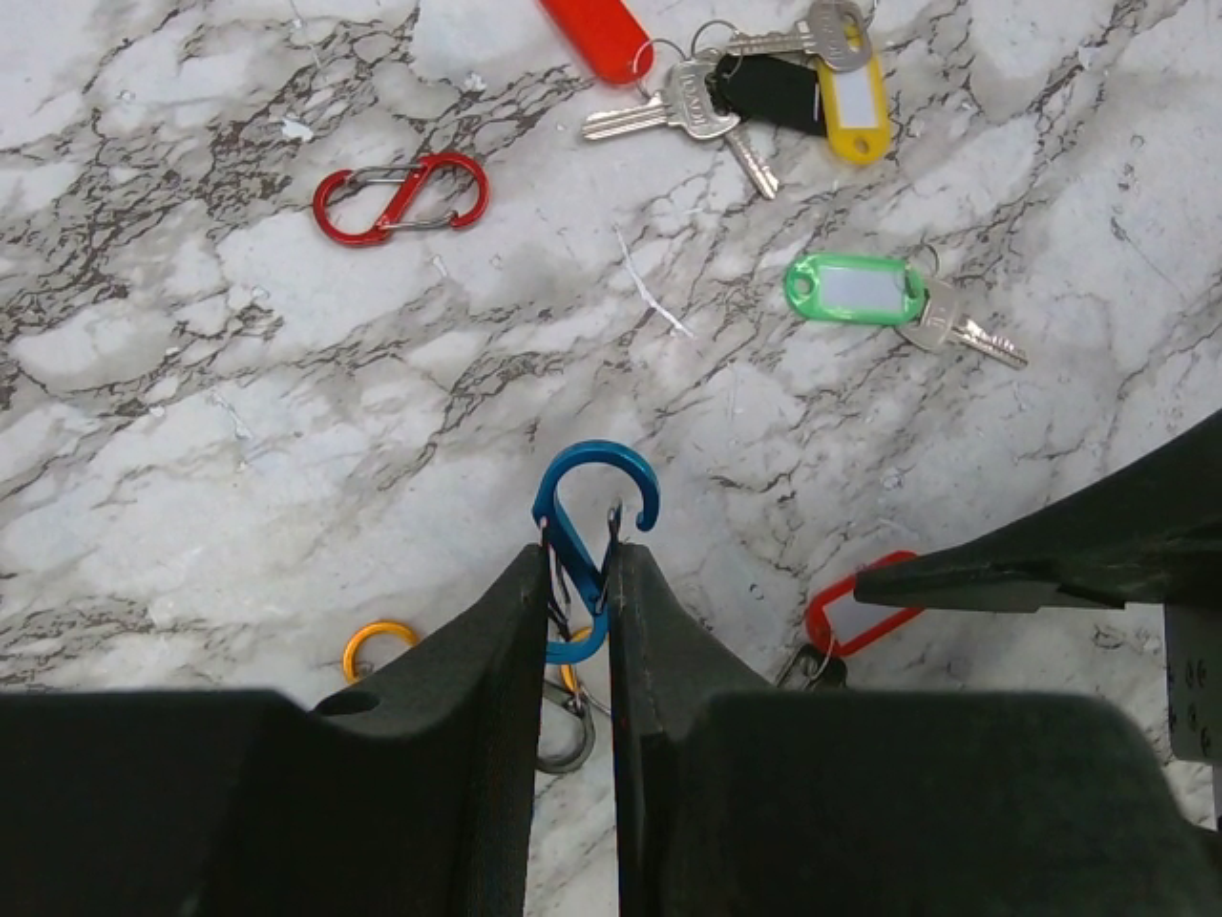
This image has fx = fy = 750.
(1) The white scrap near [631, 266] is the target. Which way does the green-tagged key near [829, 287] have to move in the image to reach it, right or left?
Solution: left
(2) Along the horizontal axis of the image, is the red tag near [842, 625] left or right of the white scrap?
Solution: right
(3) State whether the red-tagged key near [604, 33] lies to the right or left of the green-tagged key near [829, 287] as seen in the image.
Solution: left
(4) Tell me which way the red clip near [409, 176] should move sideways to be centred in the frame.
Solution: right
(5) in the photo, does the red-tagged key near [604, 33] have to go down or up to get to the red clip?
Solution: down
(6) Considering only the image's vertical axis, to reach the red tag, which way does the white scrap need to move?
Solution: down
